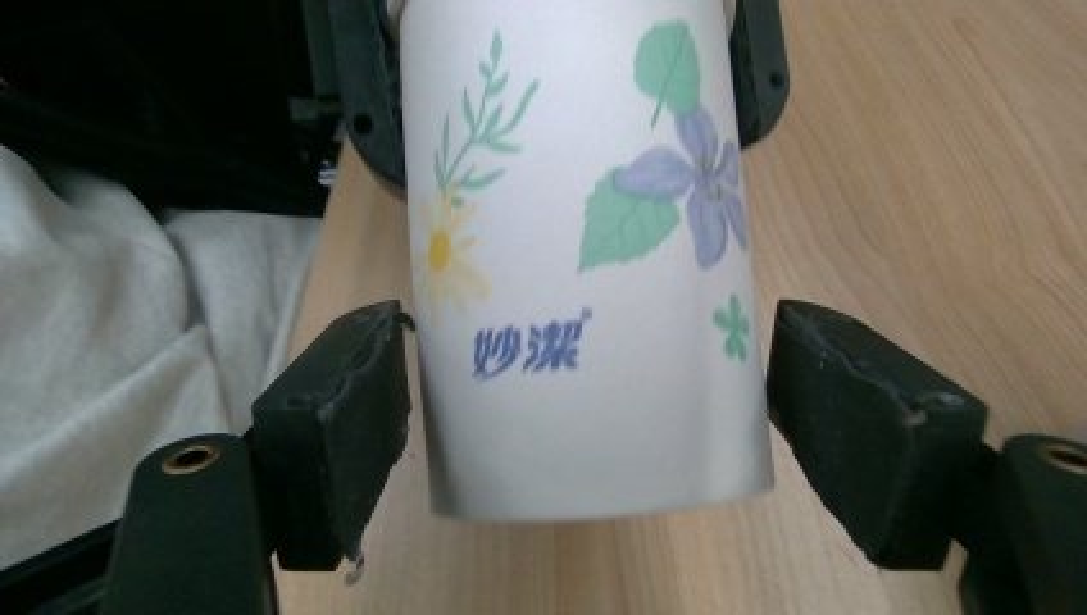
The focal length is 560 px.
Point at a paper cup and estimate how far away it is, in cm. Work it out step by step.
Location: (593, 403)
Endpoints: (414, 266), (746, 238)
Span in pixels = √((746 − 414)² + (266 − 238)²) = 333 px
Physical span ≈ 5.3 cm
Depth = focal length × physical span ÷ span in pixels = 560 × 5.3 ÷ 333 = 8.9 cm
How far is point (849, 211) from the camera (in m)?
0.240
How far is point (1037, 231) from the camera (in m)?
0.220
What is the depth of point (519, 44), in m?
0.081
